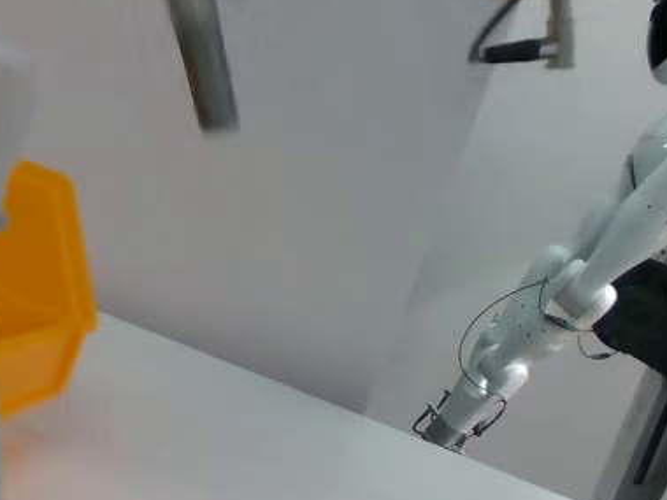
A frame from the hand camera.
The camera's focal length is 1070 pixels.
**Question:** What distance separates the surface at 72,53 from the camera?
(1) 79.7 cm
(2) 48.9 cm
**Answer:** (1) 79.7 cm

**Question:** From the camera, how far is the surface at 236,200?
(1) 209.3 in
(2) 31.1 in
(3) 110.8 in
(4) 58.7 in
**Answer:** (2) 31.1 in

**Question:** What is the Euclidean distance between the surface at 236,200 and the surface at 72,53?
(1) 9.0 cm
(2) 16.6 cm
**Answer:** (2) 16.6 cm

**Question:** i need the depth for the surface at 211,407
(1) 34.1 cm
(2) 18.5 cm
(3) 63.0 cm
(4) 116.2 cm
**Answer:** (3) 63.0 cm

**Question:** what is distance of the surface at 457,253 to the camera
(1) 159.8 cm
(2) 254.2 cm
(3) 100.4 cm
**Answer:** (2) 254.2 cm

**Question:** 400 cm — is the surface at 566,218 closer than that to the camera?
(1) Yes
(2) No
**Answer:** (1) Yes

